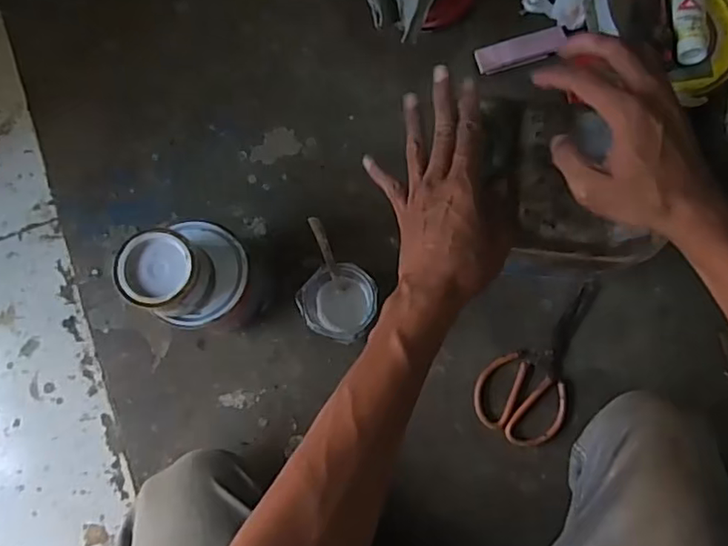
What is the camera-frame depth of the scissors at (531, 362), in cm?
69.3
